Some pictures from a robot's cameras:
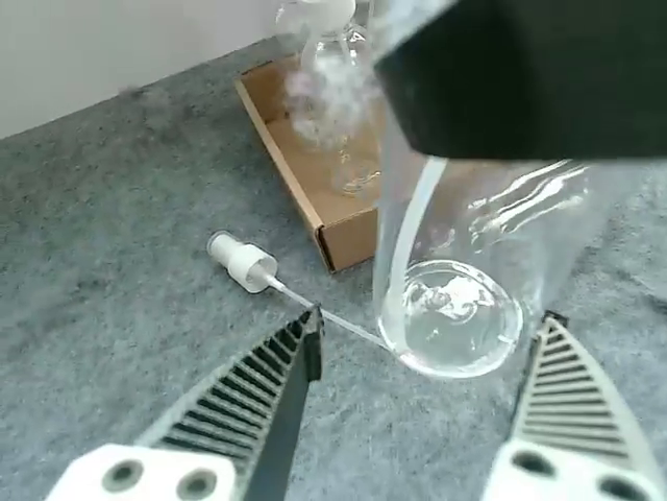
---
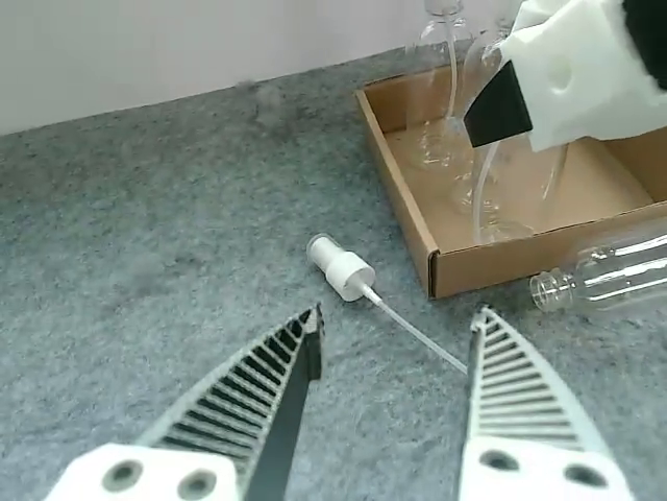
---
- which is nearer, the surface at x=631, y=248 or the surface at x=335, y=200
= surface at x=631, y=248
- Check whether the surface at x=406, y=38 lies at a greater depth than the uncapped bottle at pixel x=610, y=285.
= Yep
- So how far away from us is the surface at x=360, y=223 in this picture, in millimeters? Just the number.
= 297
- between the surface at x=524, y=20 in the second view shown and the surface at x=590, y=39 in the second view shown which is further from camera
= surface at x=524, y=20 in the second view shown
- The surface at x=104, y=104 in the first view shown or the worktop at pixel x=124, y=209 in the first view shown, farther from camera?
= surface at x=104, y=104 in the first view shown
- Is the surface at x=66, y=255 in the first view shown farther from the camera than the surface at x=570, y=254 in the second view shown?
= Yep
